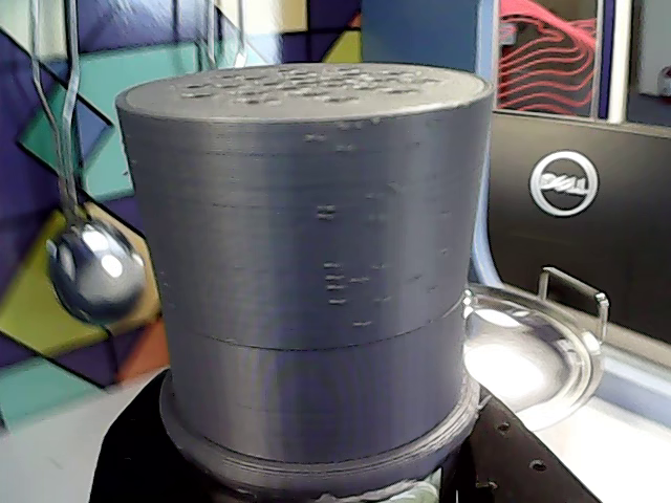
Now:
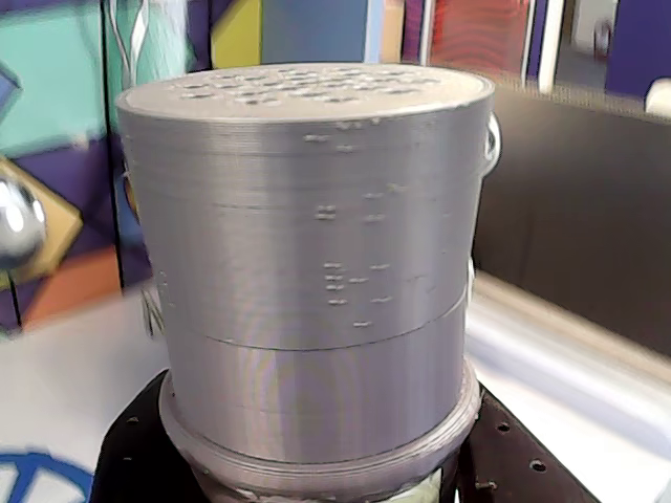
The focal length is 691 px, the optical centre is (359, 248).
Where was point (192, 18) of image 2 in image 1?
[287, 53]
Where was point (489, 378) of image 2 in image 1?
[625, 423]
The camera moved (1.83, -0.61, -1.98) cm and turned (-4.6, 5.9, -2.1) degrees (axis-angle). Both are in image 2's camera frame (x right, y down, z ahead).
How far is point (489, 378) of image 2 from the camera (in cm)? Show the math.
In image 1: (625, 423)
Lens distortion: too large to triangulate
Depth by eye ~ 29.5 cm
